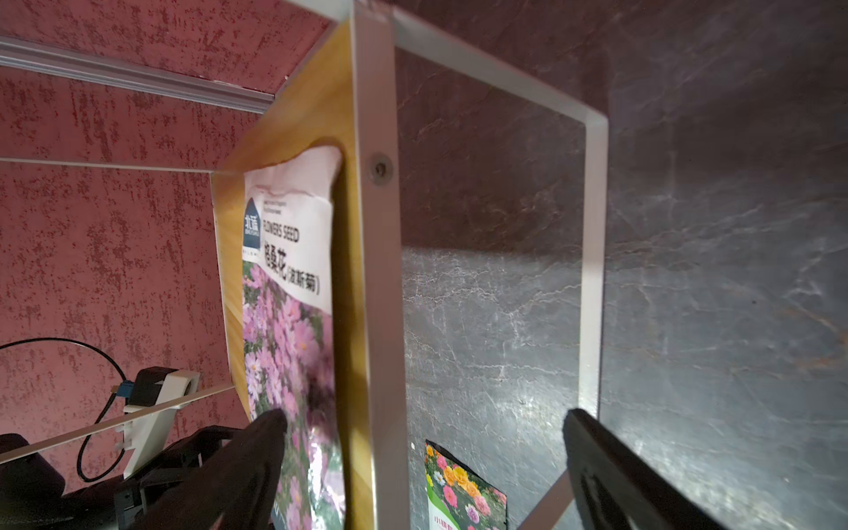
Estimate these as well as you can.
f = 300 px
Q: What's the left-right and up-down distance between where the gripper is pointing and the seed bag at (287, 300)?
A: 4.9 cm to the left and 2.7 cm up
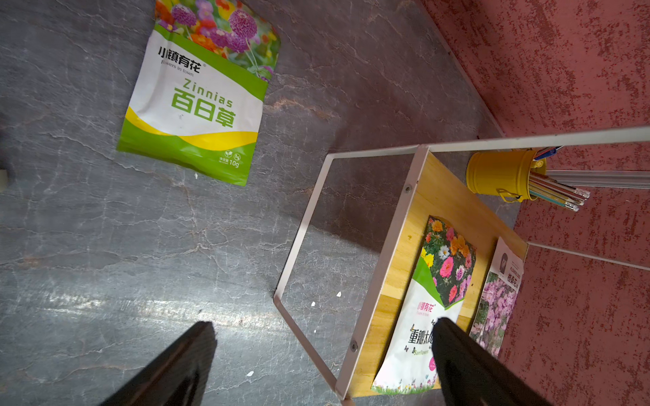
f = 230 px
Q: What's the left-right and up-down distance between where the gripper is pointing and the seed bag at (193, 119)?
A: 13.2 cm to the left and 5.3 cm up
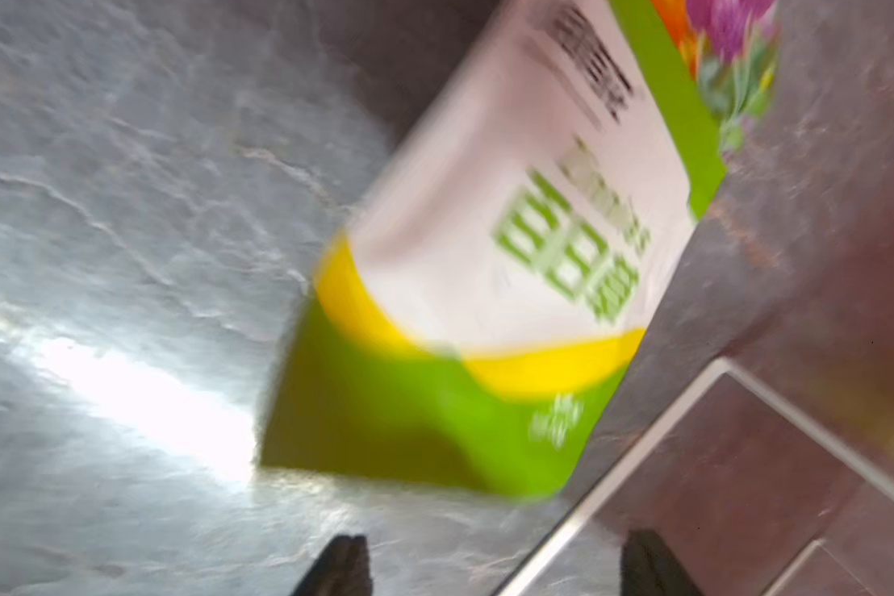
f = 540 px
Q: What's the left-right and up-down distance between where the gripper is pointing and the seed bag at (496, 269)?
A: 0.1 cm to the right and 3.4 cm up
